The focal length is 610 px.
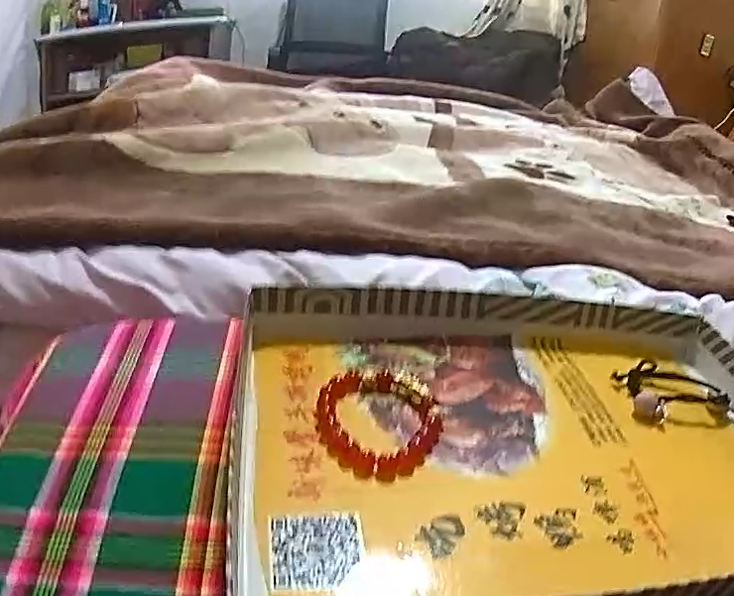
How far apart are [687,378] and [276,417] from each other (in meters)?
0.271

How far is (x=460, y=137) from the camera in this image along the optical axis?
125.5 centimetres

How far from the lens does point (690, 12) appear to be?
1803 mm

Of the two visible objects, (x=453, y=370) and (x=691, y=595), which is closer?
(x=691, y=595)

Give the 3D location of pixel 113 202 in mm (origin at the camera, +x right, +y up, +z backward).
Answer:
(-287, 124, -660)

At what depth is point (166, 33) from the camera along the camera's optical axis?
2.264 meters

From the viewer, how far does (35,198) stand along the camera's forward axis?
62.6cm

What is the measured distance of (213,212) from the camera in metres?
0.670

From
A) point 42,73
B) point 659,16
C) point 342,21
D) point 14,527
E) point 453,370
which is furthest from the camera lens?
point 342,21

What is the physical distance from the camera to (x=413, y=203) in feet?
2.558

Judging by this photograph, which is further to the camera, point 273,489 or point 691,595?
point 273,489

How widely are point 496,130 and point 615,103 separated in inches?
31.48

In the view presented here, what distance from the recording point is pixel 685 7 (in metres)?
1.800

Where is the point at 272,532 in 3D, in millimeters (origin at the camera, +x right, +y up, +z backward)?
(-41, -96, -238)

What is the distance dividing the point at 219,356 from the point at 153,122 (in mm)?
744

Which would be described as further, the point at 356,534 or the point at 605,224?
the point at 605,224

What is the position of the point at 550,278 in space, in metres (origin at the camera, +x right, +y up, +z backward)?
(0.199, 0.027, -0.651)

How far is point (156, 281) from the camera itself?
0.560 m

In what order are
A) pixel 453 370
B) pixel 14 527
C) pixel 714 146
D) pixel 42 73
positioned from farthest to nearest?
pixel 42 73
pixel 714 146
pixel 453 370
pixel 14 527

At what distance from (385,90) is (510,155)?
28.61 inches

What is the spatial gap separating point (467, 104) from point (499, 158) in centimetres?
68.5

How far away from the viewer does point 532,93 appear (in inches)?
93.81

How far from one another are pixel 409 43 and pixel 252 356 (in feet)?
7.465
